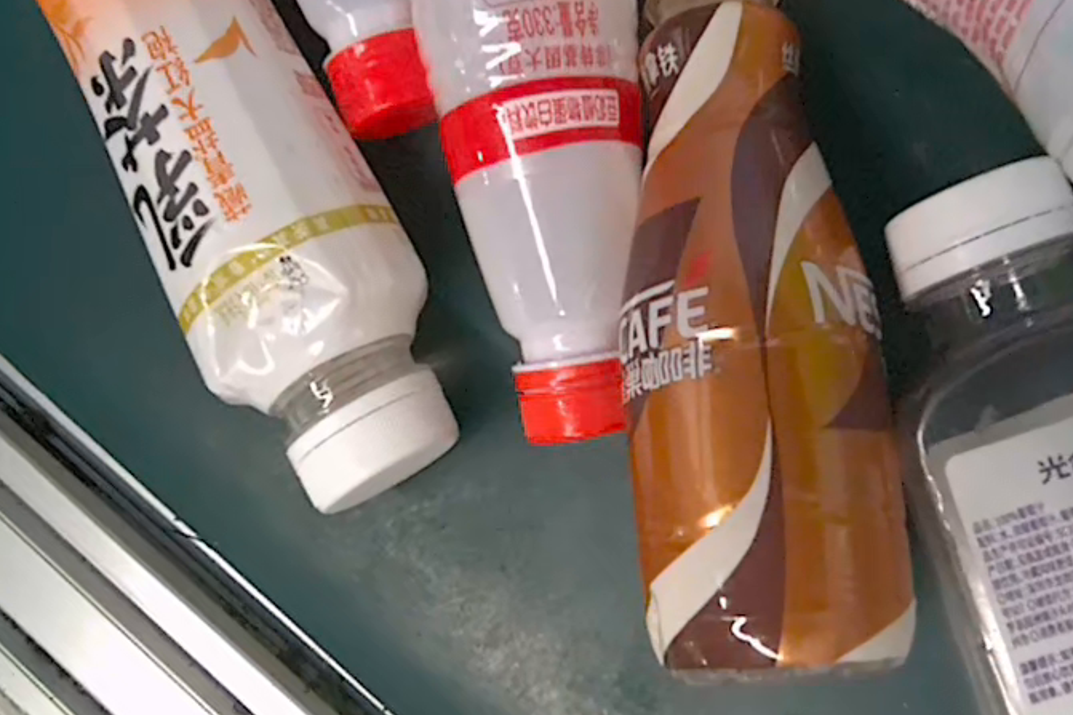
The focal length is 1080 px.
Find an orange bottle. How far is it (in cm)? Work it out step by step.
Position in the image: (755, 378)
Edge pixels: (626, 298), (866, 274)
Apparent size = sqrt((866 - 626)^2 + (298 - 274)^2) = 241 px
Actual size: about 5.1 cm
Depth = focal length * actual size / apparent size = 1080 * 5.1 / 241 = 22.9 cm
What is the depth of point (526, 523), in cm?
28.9
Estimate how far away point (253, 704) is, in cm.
30.7
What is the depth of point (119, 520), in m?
0.321
